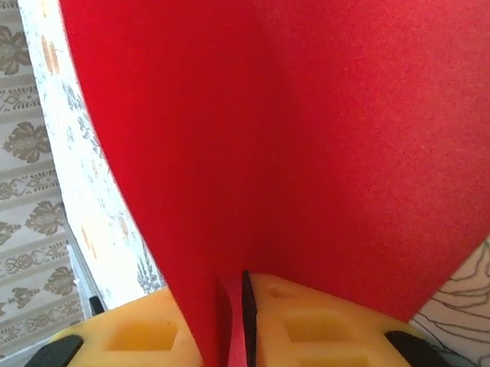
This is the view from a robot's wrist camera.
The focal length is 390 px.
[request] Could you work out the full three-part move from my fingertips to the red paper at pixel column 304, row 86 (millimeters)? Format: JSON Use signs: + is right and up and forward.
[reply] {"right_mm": 12, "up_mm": 52, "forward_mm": -3}
